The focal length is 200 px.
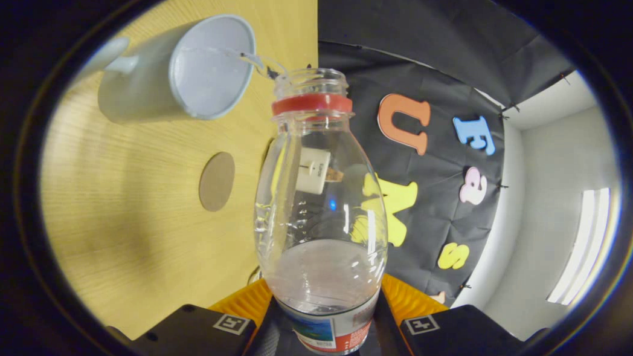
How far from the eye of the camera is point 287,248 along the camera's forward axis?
7.6 centimetres

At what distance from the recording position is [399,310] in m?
0.072

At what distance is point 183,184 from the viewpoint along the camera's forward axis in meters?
0.216

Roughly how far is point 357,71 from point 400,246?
104.6 centimetres

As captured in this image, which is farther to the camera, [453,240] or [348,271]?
[453,240]

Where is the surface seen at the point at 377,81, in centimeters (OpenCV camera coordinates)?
(29.7, -57.6, 87.1)

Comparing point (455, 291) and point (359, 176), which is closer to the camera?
point (359, 176)

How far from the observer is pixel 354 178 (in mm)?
77

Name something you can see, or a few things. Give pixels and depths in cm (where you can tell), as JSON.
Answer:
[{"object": "clear bottle", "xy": [321, 212]}, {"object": "round brown coaster", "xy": [217, 181], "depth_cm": 29.3}, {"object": "wooden table", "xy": [134, 224]}, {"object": "pale cup", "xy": [177, 70]}]

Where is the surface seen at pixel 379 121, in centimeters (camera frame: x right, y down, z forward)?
(28.7, -30.8, 86.6)

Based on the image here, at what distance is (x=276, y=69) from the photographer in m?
0.390

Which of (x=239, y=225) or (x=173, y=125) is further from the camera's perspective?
(x=239, y=225)

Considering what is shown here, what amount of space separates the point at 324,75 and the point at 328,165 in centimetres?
4.7

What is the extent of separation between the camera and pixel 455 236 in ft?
3.030

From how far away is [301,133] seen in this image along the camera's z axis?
0.079 meters

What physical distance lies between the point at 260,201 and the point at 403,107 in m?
1.023

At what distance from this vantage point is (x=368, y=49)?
86.1cm

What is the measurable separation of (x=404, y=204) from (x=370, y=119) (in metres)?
0.486
